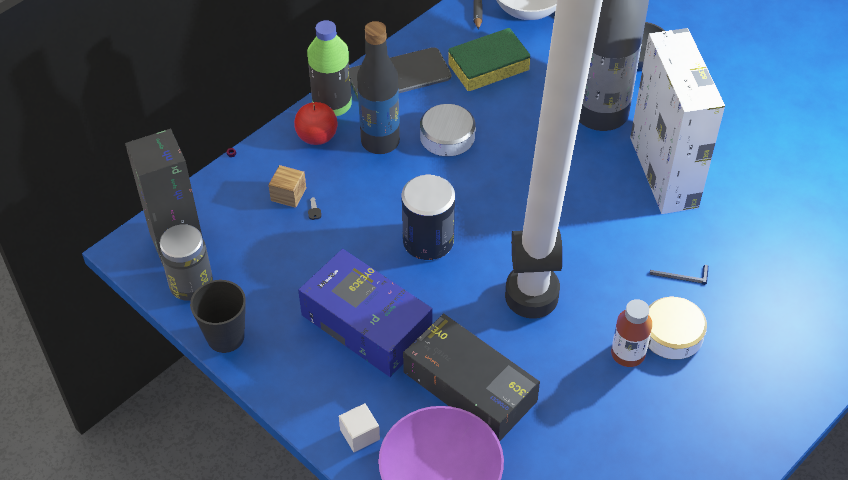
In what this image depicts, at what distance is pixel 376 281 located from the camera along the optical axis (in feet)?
5.818

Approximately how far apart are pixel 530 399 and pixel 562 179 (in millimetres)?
316

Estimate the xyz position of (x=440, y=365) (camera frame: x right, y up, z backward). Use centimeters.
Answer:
(2.2, -16.4, -170.3)

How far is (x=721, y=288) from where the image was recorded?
72.47 inches

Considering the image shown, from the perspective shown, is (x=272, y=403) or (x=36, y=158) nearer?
(x=272, y=403)

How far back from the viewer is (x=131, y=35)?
2141mm

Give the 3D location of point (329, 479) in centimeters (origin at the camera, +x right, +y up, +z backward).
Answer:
(-12.0, -30.4, -166.1)

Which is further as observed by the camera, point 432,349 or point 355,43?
point 355,43

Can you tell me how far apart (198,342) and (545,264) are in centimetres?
48.5

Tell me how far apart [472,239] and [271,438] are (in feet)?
3.203

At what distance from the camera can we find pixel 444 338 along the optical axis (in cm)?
172.9

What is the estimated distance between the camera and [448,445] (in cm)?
168.4

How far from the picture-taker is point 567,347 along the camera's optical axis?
178.1 centimetres

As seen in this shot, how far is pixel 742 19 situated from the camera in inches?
85.84

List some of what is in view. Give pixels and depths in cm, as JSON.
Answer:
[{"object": "block", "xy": [359, 427], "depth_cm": 166.2}, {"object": "bottle", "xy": [632, 334], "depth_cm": 170.4}]

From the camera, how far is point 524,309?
5.882 feet

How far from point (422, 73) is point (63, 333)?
2.911ft

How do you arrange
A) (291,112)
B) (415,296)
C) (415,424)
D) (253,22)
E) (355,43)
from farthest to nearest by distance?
(355,43) → (253,22) → (291,112) → (415,296) → (415,424)
